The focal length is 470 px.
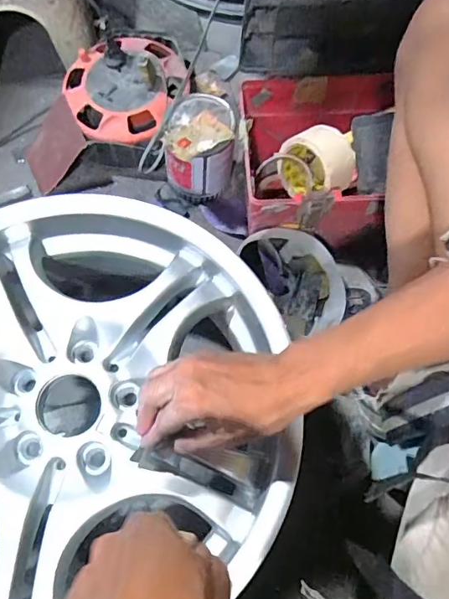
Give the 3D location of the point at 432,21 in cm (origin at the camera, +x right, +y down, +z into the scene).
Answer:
(15.8, -21.3, 39.0)

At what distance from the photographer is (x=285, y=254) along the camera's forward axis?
703 millimetres

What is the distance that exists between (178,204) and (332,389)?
0.470 m

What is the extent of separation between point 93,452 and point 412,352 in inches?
12.66

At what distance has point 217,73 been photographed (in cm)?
84.2

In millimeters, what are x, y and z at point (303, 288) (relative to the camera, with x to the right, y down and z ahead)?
(110, -14, 697)

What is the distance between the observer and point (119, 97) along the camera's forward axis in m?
0.717

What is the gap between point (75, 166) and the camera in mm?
733

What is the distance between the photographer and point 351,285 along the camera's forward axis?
69.8 centimetres

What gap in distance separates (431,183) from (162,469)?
1.153 ft

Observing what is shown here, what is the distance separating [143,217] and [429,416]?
0.344 m

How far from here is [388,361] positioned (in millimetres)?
344

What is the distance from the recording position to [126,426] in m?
0.475

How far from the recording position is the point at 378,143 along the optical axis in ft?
2.145

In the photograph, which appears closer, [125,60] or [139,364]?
[139,364]

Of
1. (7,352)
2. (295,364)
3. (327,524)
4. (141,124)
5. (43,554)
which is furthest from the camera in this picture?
(141,124)

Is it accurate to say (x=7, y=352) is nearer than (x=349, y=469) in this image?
Yes

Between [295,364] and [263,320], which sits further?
[263,320]

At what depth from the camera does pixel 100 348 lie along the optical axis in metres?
0.493

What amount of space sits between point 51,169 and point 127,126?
141mm

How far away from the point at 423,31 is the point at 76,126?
1.648 ft

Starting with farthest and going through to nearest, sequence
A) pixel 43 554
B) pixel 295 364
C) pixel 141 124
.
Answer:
pixel 141 124 > pixel 43 554 > pixel 295 364

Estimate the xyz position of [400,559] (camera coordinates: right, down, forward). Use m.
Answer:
(0.139, 0.208, 0.383)
